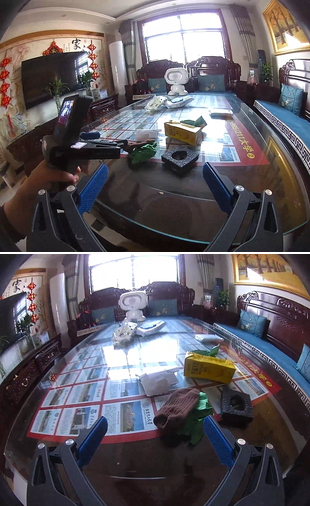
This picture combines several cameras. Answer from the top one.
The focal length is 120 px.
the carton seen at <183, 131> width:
2 inches.
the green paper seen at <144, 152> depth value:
11 inches.
